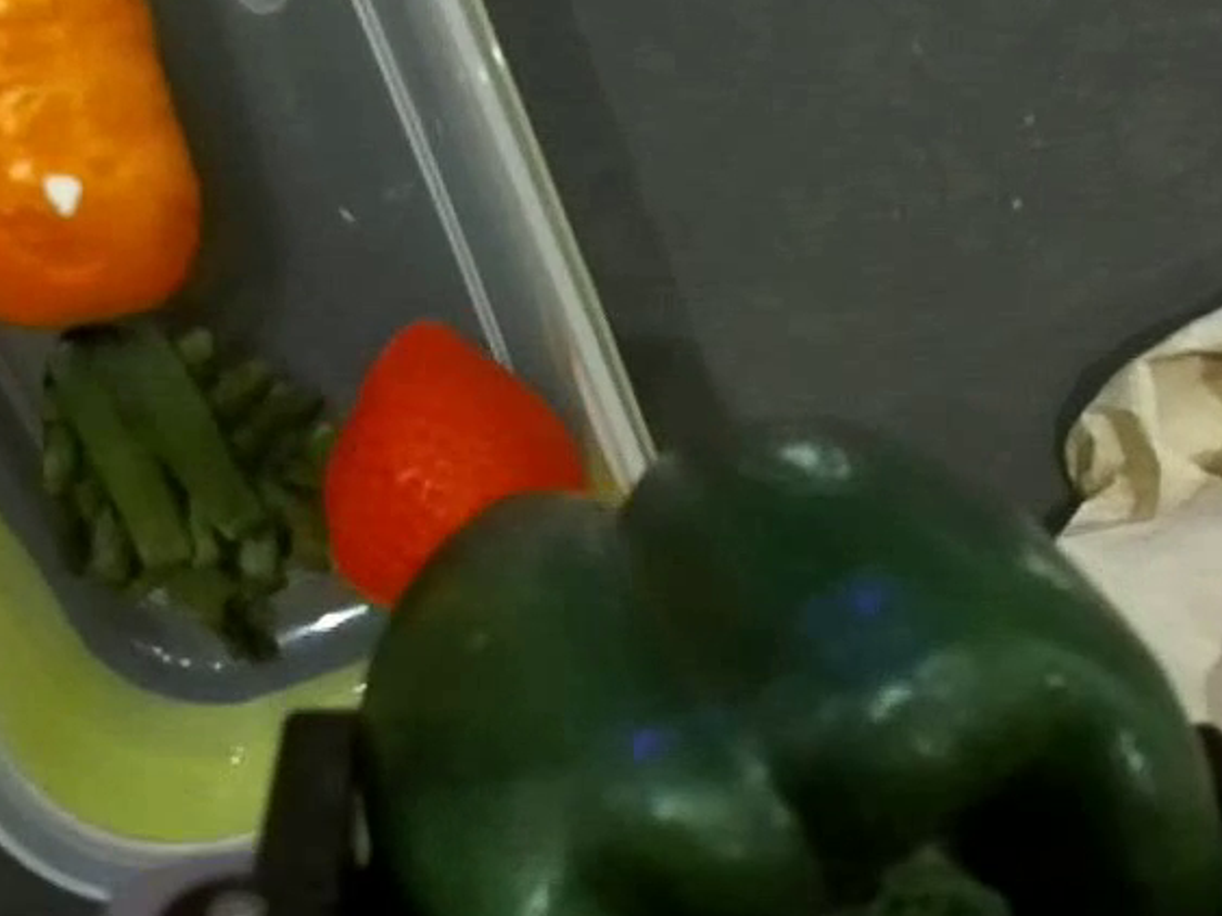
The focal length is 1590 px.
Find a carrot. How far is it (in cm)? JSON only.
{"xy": [51, 129], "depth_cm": 22.4}
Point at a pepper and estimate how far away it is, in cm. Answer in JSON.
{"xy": [754, 682], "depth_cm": 12.8}
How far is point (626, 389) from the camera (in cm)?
28.1
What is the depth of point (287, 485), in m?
0.28
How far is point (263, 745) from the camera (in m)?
0.29
